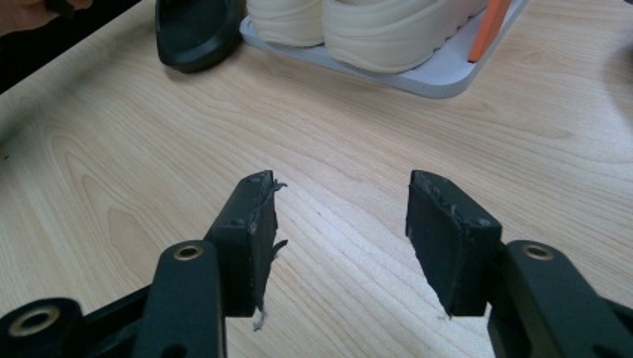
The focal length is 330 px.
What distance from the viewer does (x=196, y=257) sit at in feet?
0.220

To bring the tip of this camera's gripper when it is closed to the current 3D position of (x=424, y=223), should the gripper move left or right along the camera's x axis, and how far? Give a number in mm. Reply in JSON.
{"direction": "right", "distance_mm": 22}

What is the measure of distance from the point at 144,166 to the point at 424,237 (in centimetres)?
25.1

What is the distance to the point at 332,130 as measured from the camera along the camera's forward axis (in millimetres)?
242

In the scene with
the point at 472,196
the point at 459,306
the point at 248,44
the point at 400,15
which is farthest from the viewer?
the point at 248,44

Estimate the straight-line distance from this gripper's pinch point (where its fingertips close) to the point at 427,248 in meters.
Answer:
0.034

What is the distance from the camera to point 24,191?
0.291 meters

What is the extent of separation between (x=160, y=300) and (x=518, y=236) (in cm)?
17.5

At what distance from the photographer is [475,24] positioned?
0.254m

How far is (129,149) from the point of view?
0.943 ft

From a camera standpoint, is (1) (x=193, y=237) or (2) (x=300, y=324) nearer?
(2) (x=300, y=324)

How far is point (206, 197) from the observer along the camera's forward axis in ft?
0.770

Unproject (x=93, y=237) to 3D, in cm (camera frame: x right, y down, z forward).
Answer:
(-16.5, 4.4, 24.0)

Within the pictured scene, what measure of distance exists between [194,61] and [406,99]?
207 millimetres

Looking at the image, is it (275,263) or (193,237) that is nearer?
(275,263)

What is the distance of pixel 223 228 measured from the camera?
7.1cm

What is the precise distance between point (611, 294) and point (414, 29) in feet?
0.594

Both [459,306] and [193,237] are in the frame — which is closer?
[459,306]

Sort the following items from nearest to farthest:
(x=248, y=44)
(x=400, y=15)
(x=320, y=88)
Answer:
(x=400, y=15) → (x=320, y=88) → (x=248, y=44)

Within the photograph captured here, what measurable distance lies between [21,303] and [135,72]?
9.81 inches

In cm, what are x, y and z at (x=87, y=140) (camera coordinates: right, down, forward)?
(-22.0, -3.6, 31.1)

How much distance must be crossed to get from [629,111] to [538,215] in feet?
0.308

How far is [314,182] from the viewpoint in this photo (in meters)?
0.219

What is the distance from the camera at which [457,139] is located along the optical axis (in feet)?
0.692

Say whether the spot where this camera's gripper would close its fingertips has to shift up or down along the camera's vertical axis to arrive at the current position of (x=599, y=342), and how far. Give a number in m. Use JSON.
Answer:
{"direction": "down", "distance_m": 0.017}

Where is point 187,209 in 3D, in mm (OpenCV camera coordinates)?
(-92, 22, 233)

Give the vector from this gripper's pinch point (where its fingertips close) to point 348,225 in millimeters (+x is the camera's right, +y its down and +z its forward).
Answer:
(11, 22, 83)
